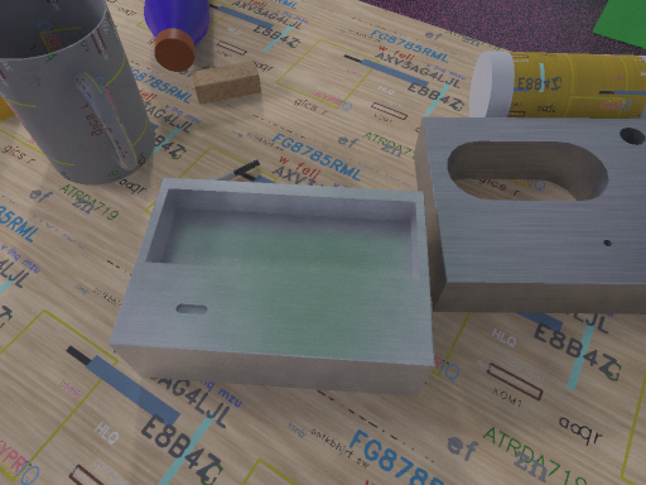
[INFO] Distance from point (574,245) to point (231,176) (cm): 22.1
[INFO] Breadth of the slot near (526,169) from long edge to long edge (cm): 4.9
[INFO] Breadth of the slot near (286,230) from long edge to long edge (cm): 4.9
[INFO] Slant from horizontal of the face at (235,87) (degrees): 90
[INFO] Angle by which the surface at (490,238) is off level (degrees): 0
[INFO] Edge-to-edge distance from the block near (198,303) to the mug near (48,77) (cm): 3.2
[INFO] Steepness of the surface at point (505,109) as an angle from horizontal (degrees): 75
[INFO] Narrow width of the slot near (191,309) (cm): 0.5
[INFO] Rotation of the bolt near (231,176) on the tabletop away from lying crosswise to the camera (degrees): 34
